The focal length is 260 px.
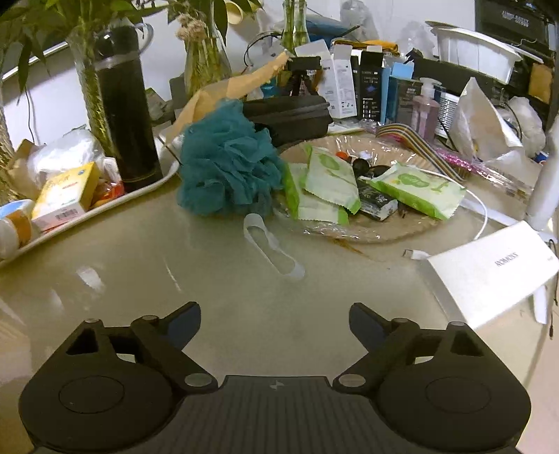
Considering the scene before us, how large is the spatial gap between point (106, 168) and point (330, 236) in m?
0.352

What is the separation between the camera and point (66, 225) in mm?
265

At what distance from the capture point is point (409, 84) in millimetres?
382

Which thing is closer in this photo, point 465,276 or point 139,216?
point 465,276

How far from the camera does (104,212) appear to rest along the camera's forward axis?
30.6cm

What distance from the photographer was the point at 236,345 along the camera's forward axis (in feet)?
0.565

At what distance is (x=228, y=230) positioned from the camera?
267 millimetres

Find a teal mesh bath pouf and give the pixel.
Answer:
[227, 162]

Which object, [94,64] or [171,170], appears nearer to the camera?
[94,64]

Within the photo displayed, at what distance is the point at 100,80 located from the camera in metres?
0.229

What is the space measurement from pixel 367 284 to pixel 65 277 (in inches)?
12.22

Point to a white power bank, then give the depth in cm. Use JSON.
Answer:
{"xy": [489, 269], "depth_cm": 17.0}

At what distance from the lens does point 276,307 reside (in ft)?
0.641

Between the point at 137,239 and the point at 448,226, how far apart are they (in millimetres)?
346

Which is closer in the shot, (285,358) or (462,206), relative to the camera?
(285,358)

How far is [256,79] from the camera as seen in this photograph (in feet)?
0.974

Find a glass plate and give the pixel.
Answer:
(412, 231)

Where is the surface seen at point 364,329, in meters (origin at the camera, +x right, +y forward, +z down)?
(0.040, 0.111, 0.039)

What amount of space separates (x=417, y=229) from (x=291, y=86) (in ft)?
1.390

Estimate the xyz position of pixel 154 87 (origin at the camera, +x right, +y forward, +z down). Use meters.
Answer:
(-0.454, 0.778, -0.579)
